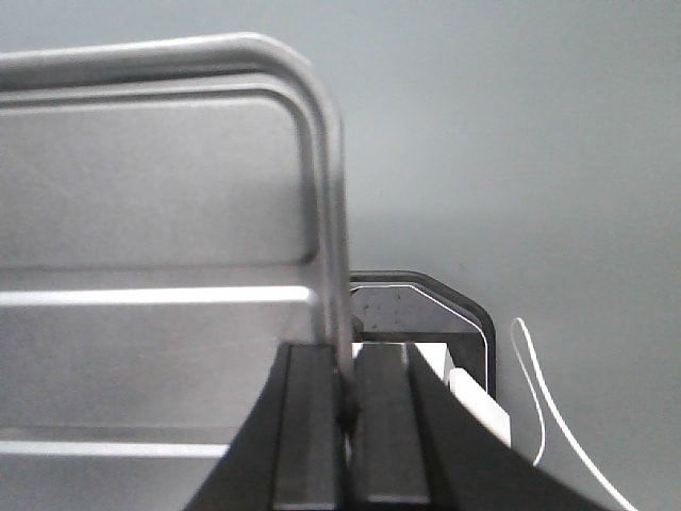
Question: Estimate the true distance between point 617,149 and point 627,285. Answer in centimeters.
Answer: 24.9

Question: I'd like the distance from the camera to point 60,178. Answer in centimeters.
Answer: 12.6

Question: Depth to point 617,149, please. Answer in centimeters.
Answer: 96.8

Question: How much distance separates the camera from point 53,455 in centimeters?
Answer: 14.7

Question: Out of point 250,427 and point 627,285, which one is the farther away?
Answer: point 627,285

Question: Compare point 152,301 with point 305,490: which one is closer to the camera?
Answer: point 305,490

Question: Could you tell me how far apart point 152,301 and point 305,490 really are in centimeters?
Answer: 8.5

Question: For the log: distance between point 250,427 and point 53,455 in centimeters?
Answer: 10.4

